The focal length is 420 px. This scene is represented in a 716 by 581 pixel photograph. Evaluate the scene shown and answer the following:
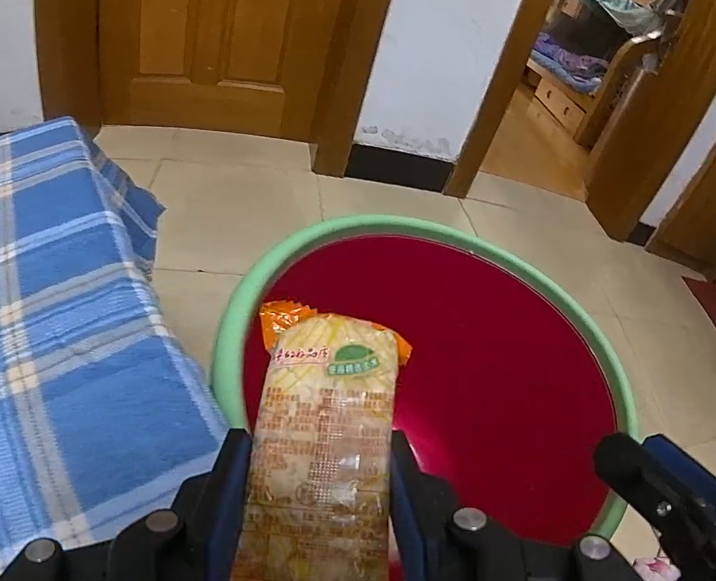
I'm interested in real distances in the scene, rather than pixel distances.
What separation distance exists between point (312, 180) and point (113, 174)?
97.1 centimetres

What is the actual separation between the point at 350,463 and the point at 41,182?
0.249 metres

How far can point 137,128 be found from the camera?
4.183ft

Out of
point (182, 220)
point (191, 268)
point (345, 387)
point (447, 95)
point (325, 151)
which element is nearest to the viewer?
point (345, 387)

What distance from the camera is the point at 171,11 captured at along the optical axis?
102.9cm

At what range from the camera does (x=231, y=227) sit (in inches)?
41.06

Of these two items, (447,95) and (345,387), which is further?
(447,95)

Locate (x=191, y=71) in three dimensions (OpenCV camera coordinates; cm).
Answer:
(-53.2, -74.5, 119.7)

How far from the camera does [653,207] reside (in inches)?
60.61

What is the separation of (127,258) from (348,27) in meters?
1.094

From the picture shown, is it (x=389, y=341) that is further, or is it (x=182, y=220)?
(x=182, y=220)

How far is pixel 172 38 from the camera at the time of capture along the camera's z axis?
109.7cm

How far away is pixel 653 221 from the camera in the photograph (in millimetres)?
1604

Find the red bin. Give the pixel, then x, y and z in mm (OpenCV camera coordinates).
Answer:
(499, 359), at (113, 53, 321)

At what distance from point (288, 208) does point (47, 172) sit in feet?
3.104

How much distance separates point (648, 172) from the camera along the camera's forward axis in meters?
1.457

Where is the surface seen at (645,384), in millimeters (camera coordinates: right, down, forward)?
(894, 258, 1061)

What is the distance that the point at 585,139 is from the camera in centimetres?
255.0

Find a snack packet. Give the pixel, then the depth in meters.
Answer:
[319, 476], 0.097 meters
